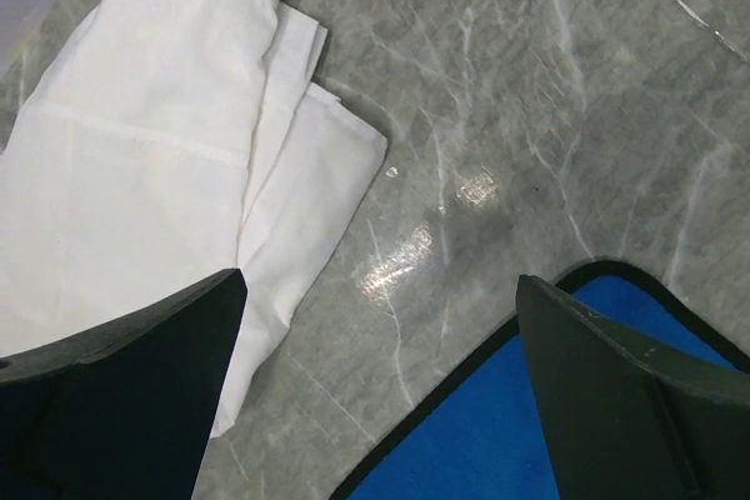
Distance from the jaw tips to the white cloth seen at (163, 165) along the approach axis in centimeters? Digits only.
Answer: 15.1
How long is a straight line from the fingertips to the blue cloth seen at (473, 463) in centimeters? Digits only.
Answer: 21.0
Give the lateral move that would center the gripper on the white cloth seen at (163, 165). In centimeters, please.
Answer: 15.1 left
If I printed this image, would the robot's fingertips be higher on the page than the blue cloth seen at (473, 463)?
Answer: yes
